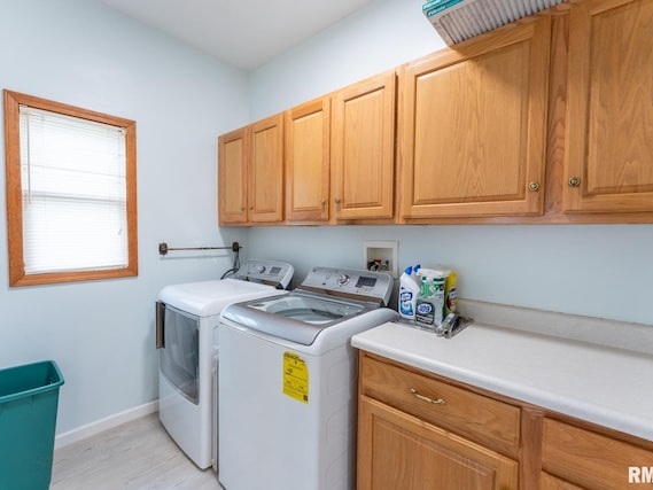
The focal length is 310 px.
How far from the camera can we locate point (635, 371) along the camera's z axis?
95cm

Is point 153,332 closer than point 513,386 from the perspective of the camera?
No

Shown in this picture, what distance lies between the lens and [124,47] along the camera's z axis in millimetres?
2036

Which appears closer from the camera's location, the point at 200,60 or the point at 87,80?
the point at 87,80

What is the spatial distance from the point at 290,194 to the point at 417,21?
1165 mm

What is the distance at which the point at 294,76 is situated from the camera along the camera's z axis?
2.35 metres

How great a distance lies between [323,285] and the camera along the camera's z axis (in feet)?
6.27

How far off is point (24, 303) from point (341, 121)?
199cm

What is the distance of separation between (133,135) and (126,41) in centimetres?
60

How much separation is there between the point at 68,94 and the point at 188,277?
1345mm

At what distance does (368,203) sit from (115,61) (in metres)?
1.90

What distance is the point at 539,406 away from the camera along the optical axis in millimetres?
830

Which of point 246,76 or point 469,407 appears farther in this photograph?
point 246,76

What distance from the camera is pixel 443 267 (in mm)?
1603

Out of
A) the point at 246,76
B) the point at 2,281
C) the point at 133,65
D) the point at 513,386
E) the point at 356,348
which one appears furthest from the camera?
the point at 246,76

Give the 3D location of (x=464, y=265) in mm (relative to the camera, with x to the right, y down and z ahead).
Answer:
(693, 103, 1545)

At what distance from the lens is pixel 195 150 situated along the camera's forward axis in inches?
94.5

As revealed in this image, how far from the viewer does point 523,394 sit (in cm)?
84

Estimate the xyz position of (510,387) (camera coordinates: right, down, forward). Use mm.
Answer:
(517, 399, 863)

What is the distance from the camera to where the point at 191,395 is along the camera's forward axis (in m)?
1.74

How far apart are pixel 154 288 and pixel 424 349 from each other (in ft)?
6.34

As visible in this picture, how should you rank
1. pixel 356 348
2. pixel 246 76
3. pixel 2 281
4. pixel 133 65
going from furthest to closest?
pixel 246 76 > pixel 133 65 > pixel 2 281 > pixel 356 348

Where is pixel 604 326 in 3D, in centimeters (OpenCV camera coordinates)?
(106, 31, 116)
